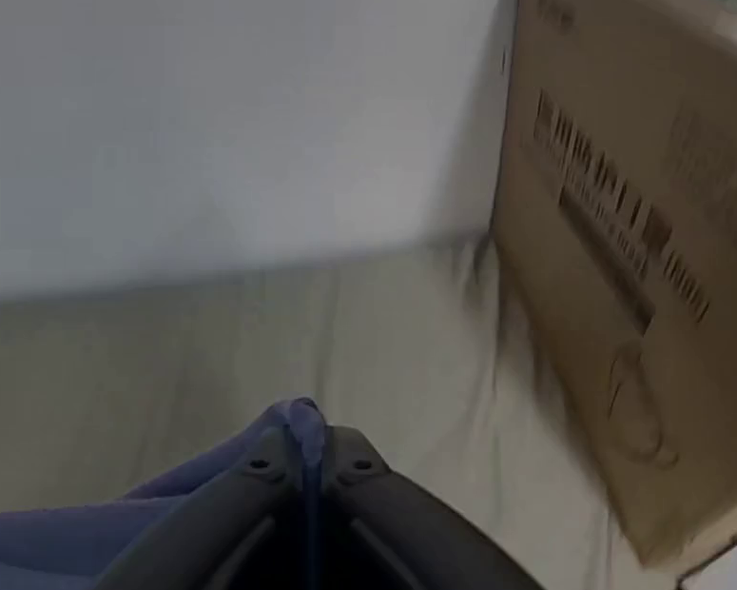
Q: Between the surface at 193,74 and the surface at 501,127, what's the distance? Roughly is fine. Write numbers in words.
A: forty-eight centimetres
Q: Based on this photo, what's the distance between the surface at 591,340 and the surface at 436,229? Roughly is fine. Write numbers in words.
A: thirty-eight centimetres
Q: Do you think the surface at 436,229 or the surface at 240,37 is closer to the camera?
A: the surface at 240,37
